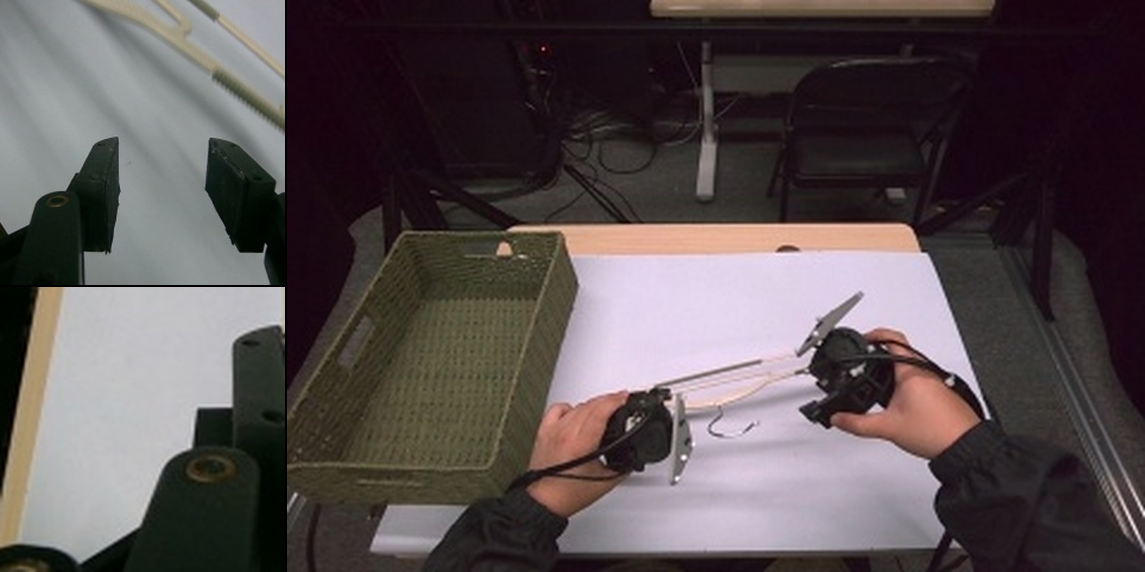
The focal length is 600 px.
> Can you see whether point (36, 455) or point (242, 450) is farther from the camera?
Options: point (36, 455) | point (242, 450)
point (36, 455)
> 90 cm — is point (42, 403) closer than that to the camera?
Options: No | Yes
Yes
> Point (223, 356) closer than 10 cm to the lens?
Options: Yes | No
No
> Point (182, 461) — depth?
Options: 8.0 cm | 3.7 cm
8.0 cm
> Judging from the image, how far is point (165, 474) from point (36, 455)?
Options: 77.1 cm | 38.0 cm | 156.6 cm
38.0 cm
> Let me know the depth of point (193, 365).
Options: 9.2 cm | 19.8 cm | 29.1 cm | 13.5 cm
29.1 cm
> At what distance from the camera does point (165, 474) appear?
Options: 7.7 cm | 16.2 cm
7.7 cm
